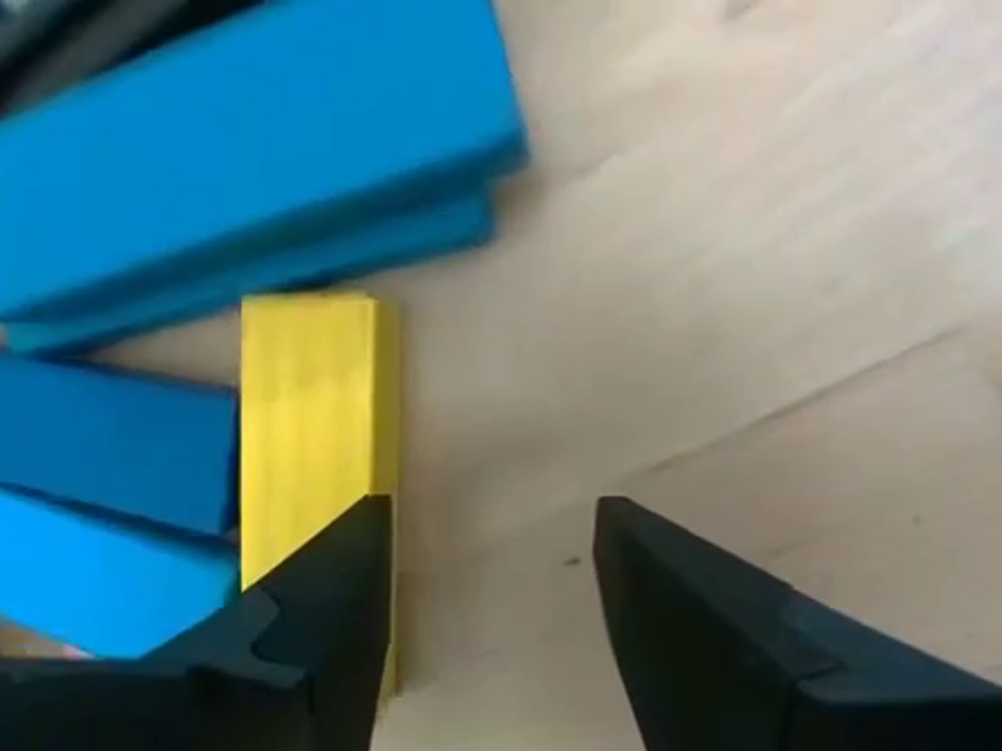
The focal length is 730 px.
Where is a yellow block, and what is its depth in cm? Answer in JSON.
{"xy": [320, 392], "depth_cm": 11.7}
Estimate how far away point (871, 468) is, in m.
0.108
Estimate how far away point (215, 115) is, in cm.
10.2
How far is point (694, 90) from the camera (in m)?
0.111
